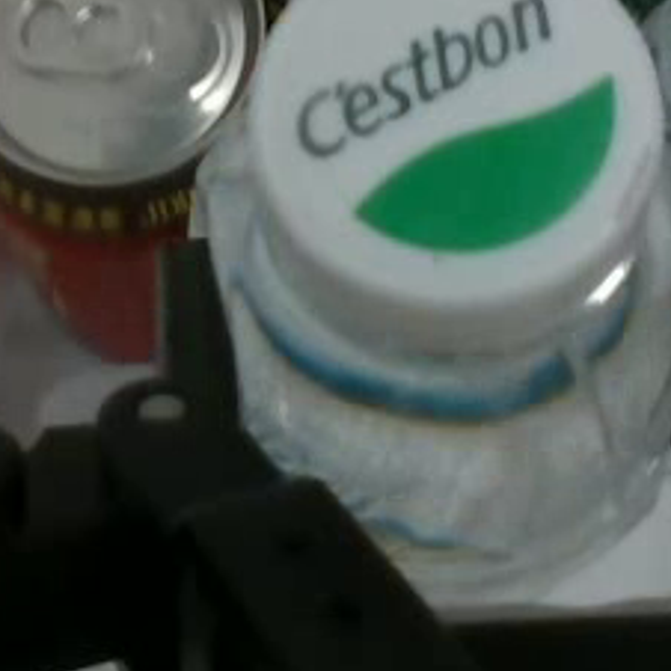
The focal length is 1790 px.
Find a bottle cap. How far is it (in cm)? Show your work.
Location: (455, 111)
Edge pixels: (250, 139), (660, 139)
Apparent span = 660 − 250 = 410 px
Actual span ≈ 3.5 cm
Depth = focal length × actual span / apparent span = 1790 × 3.5 / 410 = 15.3 cm
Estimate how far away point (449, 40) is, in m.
0.158
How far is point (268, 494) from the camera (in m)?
0.122
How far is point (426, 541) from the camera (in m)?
0.175
